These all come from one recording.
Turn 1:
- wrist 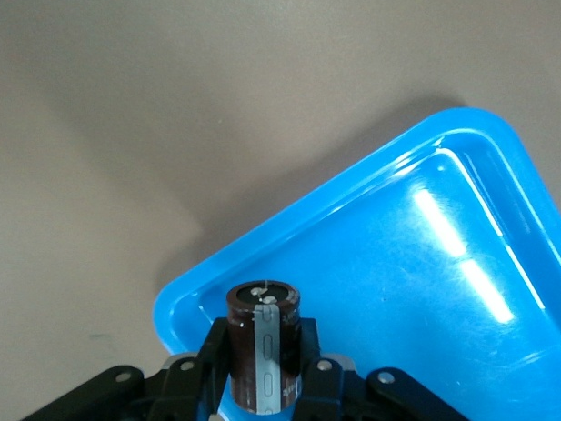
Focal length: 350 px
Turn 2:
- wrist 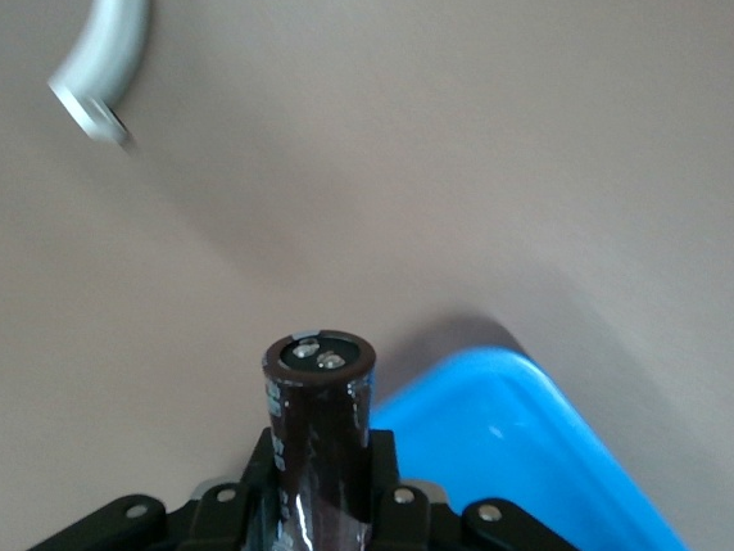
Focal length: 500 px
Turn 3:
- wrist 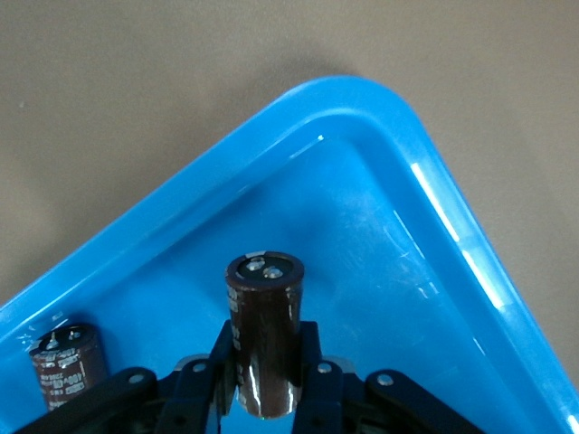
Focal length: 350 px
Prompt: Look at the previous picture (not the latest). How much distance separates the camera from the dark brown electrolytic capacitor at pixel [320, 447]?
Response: 12.4 cm

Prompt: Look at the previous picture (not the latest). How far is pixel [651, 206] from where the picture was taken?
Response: 26.4 cm

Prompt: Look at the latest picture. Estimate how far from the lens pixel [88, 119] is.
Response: 16.4 cm

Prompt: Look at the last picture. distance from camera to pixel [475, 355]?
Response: 18.9 cm

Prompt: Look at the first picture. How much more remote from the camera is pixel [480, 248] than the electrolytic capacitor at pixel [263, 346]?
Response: 10.2 cm

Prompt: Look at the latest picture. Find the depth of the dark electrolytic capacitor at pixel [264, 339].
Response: 12.7 cm

